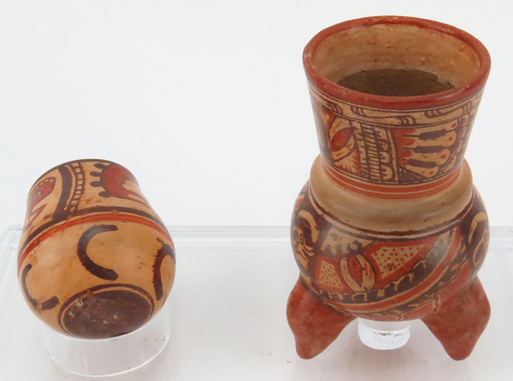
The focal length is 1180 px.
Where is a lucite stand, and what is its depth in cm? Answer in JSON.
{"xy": [109, 348], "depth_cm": 86.8}
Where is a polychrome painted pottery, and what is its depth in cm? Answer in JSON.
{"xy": [392, 183], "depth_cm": 73.6}
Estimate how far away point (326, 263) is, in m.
0.771
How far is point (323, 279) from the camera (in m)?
0.782
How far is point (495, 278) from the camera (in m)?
0.934
